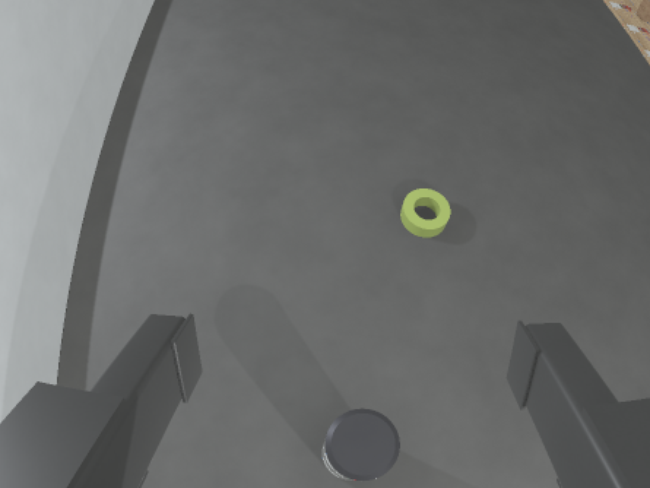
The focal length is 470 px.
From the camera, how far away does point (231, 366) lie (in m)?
0.461

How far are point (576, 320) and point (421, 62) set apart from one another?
1.498 feet

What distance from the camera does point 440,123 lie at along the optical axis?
24.77 inches

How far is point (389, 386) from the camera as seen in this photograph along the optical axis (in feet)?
1.495

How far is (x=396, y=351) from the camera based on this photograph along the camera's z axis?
18.64 inches

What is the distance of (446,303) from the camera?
0.500 m

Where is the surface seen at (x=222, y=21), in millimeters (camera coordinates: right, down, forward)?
(-182, -382, 733)

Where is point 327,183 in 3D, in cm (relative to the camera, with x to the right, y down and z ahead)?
(0.3, -7.5, 57.2)

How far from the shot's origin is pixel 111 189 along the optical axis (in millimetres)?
560

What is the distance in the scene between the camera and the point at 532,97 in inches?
26.37

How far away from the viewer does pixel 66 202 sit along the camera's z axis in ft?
2.760

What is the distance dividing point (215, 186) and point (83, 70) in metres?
0.591

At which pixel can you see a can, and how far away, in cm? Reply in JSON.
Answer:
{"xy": [361, 446], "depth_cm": 30.4}
